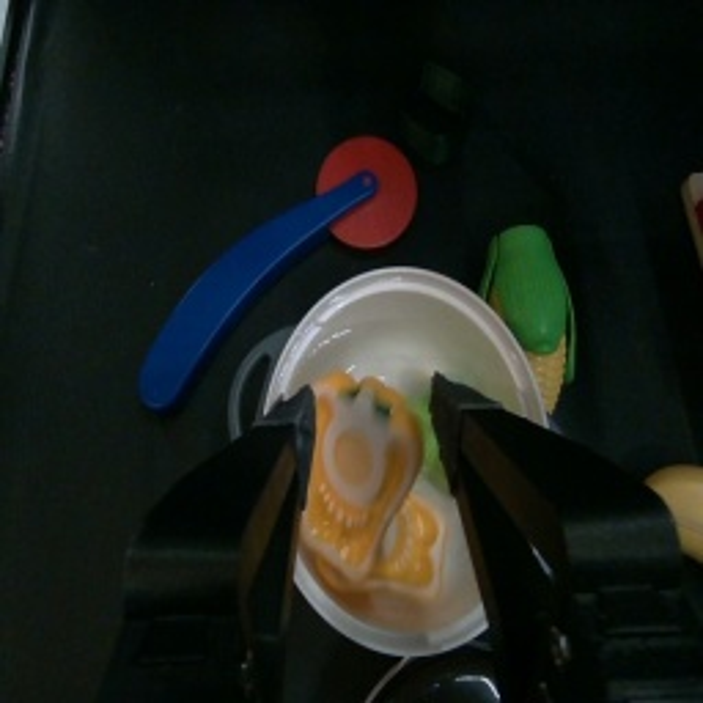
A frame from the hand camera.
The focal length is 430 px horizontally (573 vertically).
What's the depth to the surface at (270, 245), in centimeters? 20.8 cm
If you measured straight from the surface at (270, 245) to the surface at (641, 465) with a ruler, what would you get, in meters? 0.185 m
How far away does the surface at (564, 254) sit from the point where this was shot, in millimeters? 215 mm
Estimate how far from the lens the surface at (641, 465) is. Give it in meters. 0.190 m
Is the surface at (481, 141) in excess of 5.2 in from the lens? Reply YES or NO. YES
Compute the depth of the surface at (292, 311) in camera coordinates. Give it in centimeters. 20.8 cm
